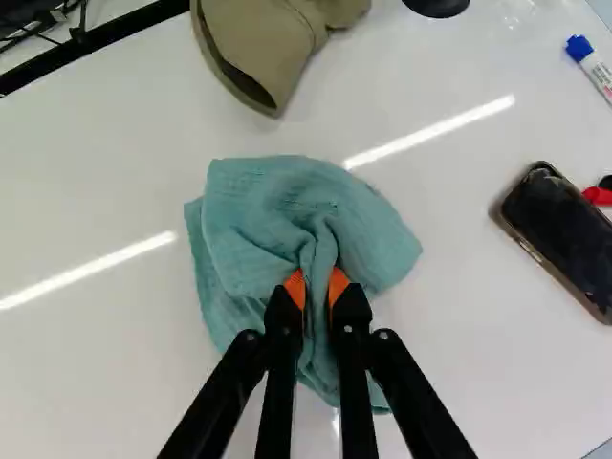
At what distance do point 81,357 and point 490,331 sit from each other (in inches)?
14.94

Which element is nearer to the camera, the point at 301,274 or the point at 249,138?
the point at 301,274

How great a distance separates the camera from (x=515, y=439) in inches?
7.59

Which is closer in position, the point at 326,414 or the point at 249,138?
the point at 326,414

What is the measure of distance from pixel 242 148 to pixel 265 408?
22.5cm

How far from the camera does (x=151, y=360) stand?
0.206 metres

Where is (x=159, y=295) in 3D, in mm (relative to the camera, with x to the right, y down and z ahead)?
(-148, 54, 215)

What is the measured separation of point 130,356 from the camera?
0.206 meters

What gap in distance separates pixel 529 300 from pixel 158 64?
1.503ft

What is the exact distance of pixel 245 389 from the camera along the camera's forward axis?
0.374 ft

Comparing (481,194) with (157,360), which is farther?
(481,194)

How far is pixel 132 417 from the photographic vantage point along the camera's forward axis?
0.198 meters

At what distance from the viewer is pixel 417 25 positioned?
259 mm

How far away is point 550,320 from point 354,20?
364mm

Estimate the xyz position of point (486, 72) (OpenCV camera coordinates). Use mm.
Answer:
(190, -184, 249)

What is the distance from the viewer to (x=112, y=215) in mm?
226

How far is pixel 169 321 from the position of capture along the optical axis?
0.211m
